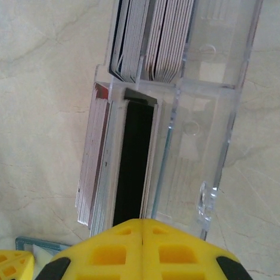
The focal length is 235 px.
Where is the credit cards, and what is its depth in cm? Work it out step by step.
Location: (94, 167)
Endpoints: (82, 223), (103, 86)
Span in the image = √((103 - 82)² + (223 - 86)²) = 139 px
Actual span ≈ 9.3 cm
Depth = focal length · actual span / span in the image = 235 · 9.3 / 139 = 15.7 cm
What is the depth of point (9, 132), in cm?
24.3
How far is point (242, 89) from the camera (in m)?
0.164
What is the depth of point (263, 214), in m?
0.171
